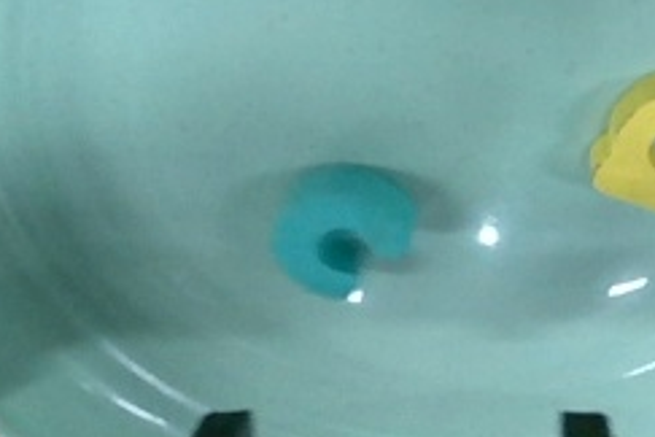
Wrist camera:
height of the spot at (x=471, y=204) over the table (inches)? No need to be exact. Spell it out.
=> zero inches
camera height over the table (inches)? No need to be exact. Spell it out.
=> six inches
